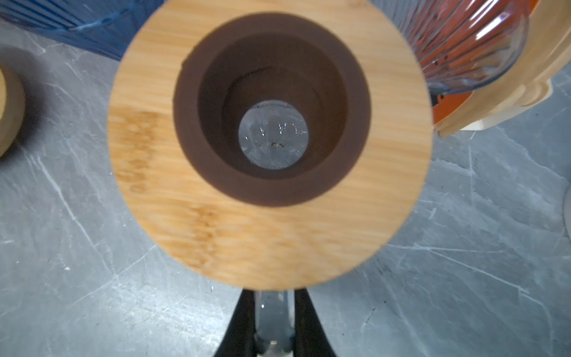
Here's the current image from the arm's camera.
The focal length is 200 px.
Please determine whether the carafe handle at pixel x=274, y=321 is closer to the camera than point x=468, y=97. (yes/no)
Yes
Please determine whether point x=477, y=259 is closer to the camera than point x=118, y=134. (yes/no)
No
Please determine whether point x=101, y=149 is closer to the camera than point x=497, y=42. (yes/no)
No
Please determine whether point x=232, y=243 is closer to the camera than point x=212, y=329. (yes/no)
Yes
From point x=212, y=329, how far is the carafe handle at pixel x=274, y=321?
~11.2 cm
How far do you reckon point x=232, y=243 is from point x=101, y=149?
~17.7 cm
